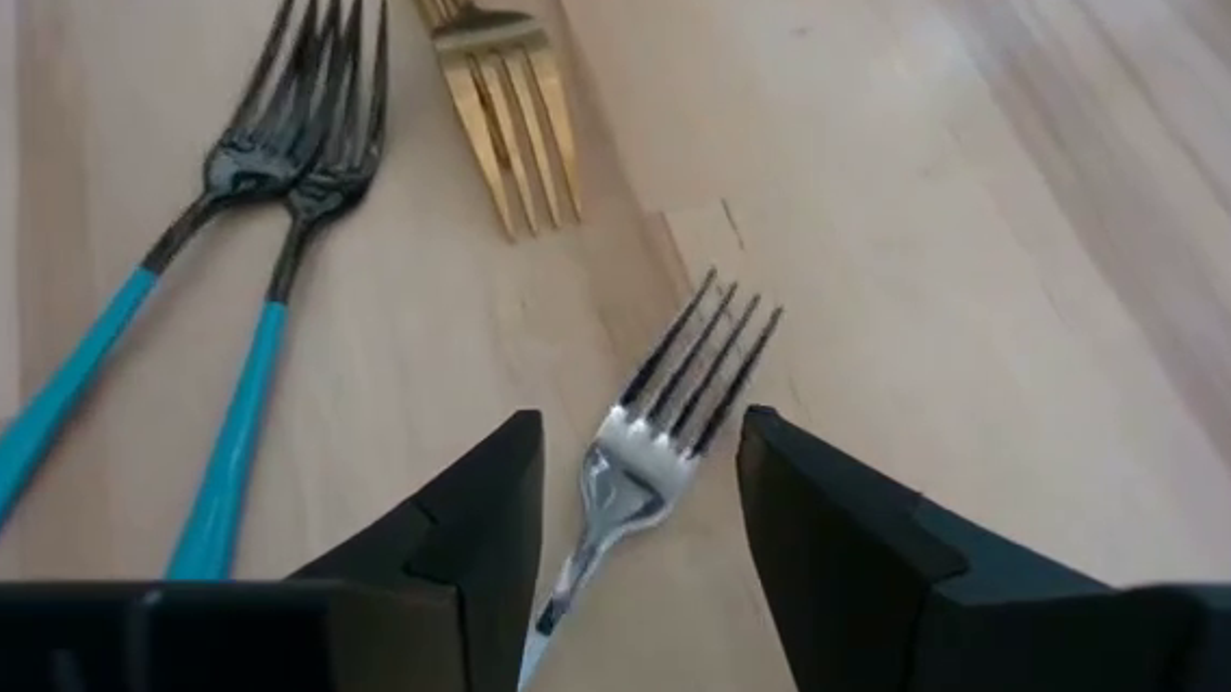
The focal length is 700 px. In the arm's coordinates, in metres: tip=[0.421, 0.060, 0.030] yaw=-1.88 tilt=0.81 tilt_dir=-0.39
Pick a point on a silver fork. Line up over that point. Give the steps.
Silver fork: pixel (666, 402)
Spot straight below the gripper: (622, 484)
Error right in the image ≈ 0.010 m
Error up in the image ≈ 0.018 m
Image right, in the arm's axes = (cos(yaw), sin(yaw)) = (cos(-1.88), sin(-1.88)) = (-0.304, -0.953)
Image up, in the arm's axes = (-sin(yaw), cos(yaw)) = (0.953, -0.304)
Move = error right × image right + error up × image up = 0.010 × (-0.304, -0.953) + 0.018 × (0.953, -0.304) = (0.014, -0.015) m
Goal = tip + move = (0.421, 0.060) + (0.014, -0.015) = (0.435, 0.045) m
Length of the move = √(0.014² + (-0.015)²) = 0.021 m
Lined up before the move (within 0.02 m)? 0.021 ≥ 0.02, so no
